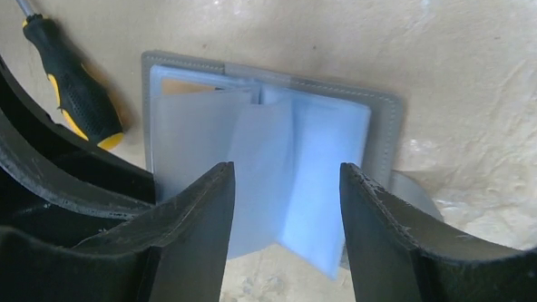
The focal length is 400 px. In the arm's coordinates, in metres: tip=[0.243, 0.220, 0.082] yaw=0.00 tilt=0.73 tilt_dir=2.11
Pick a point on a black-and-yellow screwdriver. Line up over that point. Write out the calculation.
Black-and-yellow screwdriver: pixel (72, 87)
Where the gripper would land: (335, 135)
Gap right in the image ~ -0.170 m
Gap up in the image ~ 0.016 m
Image right, in the arm's axes = (cos(yaw), sin(yaw)) = (cos(0.00), sin(0.00)) = (1.000, 0.000)
Image up, in the arm's axes = (-sin(yaw), cos(yaw)) = (0.000, 1.000)
Move = gap right * image right + gap up * image up = -0.170 * (1.000, 0.000) + 0.016 * (0.000, 1.000) = (-0.170, 0.016) m
Goal = tip + move = (0.243, 0.220) + (-0.170, 0.016) = (0.073, 0.236) m
Length of the move = sqrt((-0.170)**2 + 0.016**2) = 0.171 m
Lined up to begin with (within 0.02 m)? 0.171 >= 0.02, so no
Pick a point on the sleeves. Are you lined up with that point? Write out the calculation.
Sleeves: pixel (297, 164)
Where the gripper would land: (335, 135)
Gap right in the image ~ -0.021 m
Gap up in the image ~ -0.019 m
Image right, in the arm's axes = (cos(yaw), sin(yaw)) = (cos(0.00), sin(0.00)) = (1.000, 0.000)
Image up, in the arm's axes = (-sin(yaw), cos(yaw)) = (0.000, 1.000)
Move = gap right * image right + gap up * image up = -0.021 * (1.000, 0.000) + (-0.019) * (0.000, 1.000) = (-0.021, -0.019) m
Goal = tip + move = (0.243, 0.220) + (-0.021, -0.019) = (0.222, 0.201) m
Length of the move = sqrt((-0.021)**2 + (-0.019)**2) = 0.028 m
Lined up (within 0.02 m)? 0.028 >= 0.02, so no
